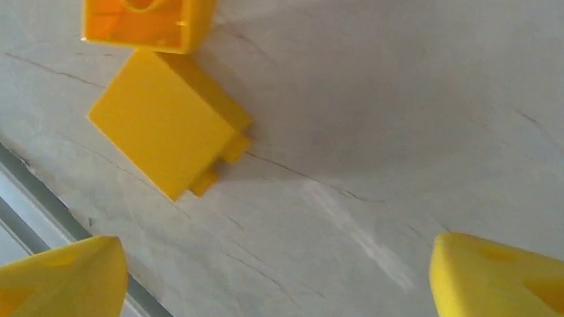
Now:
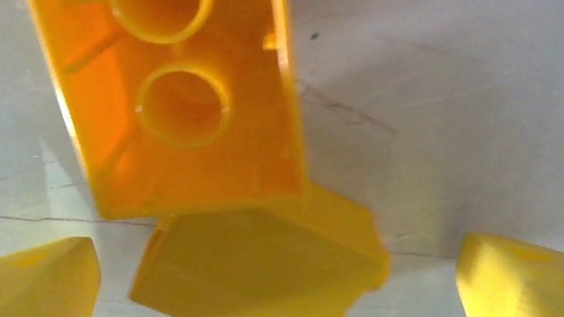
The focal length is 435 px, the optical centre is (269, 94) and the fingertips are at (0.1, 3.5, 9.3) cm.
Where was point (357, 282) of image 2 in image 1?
[214, 140]
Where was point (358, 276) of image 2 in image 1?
[215, 136]
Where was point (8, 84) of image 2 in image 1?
out of view
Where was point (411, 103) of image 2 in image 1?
[287, 45]
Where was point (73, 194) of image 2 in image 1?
[80, 60]
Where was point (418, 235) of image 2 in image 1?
[281, 149]
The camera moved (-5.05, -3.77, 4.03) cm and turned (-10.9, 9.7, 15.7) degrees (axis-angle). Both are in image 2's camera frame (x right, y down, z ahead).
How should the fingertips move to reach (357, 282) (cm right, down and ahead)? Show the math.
In image 1: (214, 140)
Lens distortion: small
With the camera's turn undone = (214, 140) rotated by (10.9, -9.7, -15.7) degrees = (142, 82)
Shift in x = 142 - 357 = -215 px
Pixels from centre = 142 - 269 = -127 px
Depth = (focal length * move right - pixels from centre * move ahead) / shift = (435 * (-5.05) - (-127) * 4.03) / (-215) = (-2196.75 - (-511.81)) / (-215) = -1684.94 / (-215) = 7.8 cm
Right of the camera = (x - centre x) * depth / focal length = (357 - 269) * 7.8 / 435 = 1.6 cm
Down from the camera = (y - centre y) * depth / focal length = (282 - 94) * 7.8 / 435 = 3.4 cm
From the fingertips = (right, down, depth) - fingertips = (1.6, 3.4, 7.8) - (0.1, 3.5, 9.3) = (1.5, -0.1, -1.5) cm
Would the fingertips close on that exact spot? yes
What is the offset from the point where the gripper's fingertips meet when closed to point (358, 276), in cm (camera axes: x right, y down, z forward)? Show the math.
In image 1: (215, 136)
Lens distortion: small
With the camera's turn undone = (215, 136) rotated by (10.9, -9.7, -15.7) degrees = (141, 78)
Shift in x = 141 - 358 = -217 px
Pixels from centre = 141 - 269 = -128 px
Depth = (focal length * move right - pixels from centre * move ahead) / shift = (435 * (-5.05) - (-128) * 4.03) / (-217) = (-2196.75 - (-515.84)) / (-217) = -1680.91 / (-217) = 7.7 cm
Right of the camera = (x - centre x) * depth / focal length = (358 - 269) * 7.7 / 435 = 1.6 cm
Down from the camera = (y - centre y) * depth / focal length = (276 - 94) * 7.7 / 435 = 3.2 cm
From the fingertips = (right, down, depth) - fingertips = (1.6, 3.2, 7.7) - (0.1, 3.5, 9.3) = (1.5, -0.3, -1.6) cm
Would the fingertips close on that exact spot? yes
